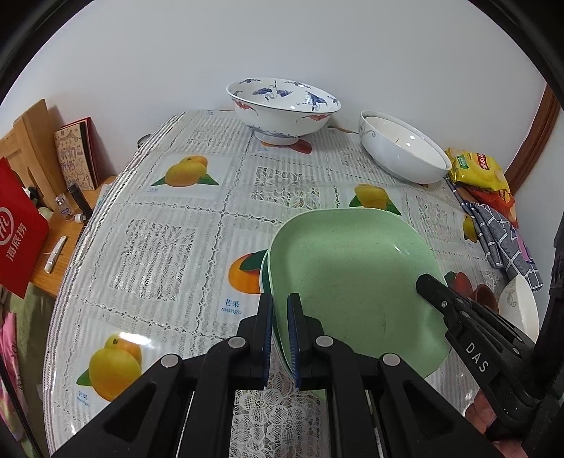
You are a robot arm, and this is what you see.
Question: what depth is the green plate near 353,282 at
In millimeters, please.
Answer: 170

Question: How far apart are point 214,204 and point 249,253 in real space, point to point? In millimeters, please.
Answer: 72

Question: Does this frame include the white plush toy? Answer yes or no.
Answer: no

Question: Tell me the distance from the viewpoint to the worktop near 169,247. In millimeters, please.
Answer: 188

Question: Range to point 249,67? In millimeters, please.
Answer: 306

